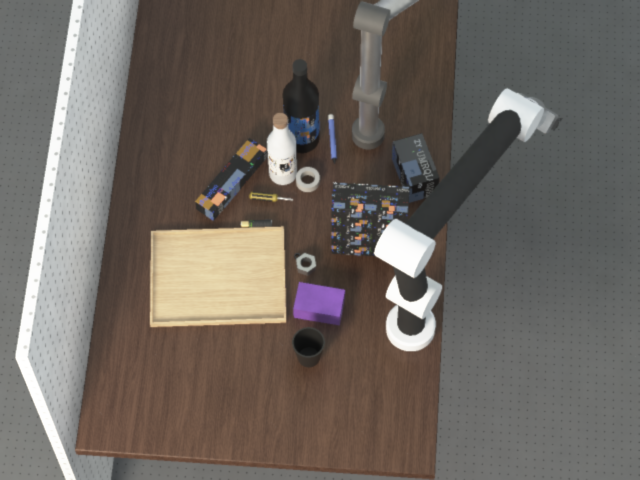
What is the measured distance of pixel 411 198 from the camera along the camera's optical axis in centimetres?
386.1

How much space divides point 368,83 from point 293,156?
9.26 inches

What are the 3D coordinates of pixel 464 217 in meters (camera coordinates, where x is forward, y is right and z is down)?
(4.581, 0.366, -0.057)

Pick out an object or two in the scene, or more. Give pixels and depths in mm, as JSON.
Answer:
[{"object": "box", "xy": [415, 166], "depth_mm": 3827}, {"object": "bottle", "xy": [282, 151], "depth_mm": 3770}]

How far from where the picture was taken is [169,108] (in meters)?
3.984

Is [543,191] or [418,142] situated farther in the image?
[543,191]

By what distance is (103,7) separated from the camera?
374.3 centimetres

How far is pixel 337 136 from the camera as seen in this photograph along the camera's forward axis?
12.960 feet

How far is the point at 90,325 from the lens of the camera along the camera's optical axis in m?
3.839

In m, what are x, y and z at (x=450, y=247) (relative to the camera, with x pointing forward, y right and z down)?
(4.544, 0.328, 0.019)

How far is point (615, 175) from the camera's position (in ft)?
15.196

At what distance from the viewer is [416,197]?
3.864 meters

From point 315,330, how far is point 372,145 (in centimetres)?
48.0

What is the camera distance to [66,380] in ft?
11.779

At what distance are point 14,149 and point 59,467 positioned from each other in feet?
2.890

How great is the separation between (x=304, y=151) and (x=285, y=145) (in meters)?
0.170

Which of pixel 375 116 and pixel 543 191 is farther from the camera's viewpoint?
pixel 543 191
